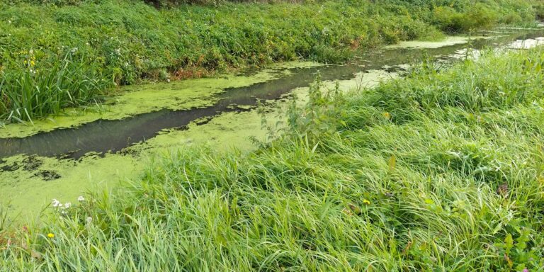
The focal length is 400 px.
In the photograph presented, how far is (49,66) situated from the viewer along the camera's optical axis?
5273mm

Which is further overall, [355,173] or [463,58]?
[463,58]

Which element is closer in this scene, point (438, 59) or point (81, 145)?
point (81, 145)

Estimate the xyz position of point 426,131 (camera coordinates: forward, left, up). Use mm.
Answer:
(3467, -1348, 40)

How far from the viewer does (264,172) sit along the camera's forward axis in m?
2.82

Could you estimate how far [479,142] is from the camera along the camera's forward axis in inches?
112

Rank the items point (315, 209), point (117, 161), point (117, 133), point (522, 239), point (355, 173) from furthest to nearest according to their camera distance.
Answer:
point (117, 133) → point (117, 161) → point (355, 173) → point (315, 209) → point (522, 239)

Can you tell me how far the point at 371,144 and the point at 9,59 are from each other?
15.0 ft

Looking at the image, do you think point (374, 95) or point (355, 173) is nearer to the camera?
point (355, 173)

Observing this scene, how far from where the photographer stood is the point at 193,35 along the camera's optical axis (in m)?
7.34

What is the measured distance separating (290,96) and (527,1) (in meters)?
22.7

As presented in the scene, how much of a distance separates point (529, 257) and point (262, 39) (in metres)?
7.08

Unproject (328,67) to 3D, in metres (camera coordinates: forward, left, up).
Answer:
(8.12, -1.15, 1.40)

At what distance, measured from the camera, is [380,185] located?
2436mm

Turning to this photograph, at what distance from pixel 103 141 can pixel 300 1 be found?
9694mm

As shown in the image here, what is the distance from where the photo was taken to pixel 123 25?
6887mm

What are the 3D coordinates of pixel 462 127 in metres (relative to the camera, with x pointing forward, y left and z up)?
(3.45, -1.66, 0.07)

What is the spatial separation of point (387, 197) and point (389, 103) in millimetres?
2114

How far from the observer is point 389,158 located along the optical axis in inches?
117

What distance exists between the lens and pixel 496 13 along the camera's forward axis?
1753 cm

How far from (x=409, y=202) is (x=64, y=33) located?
18.7 ft

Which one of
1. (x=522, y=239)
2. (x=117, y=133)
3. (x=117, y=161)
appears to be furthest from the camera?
(x=117, y=133)

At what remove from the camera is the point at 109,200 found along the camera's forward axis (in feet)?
8.39
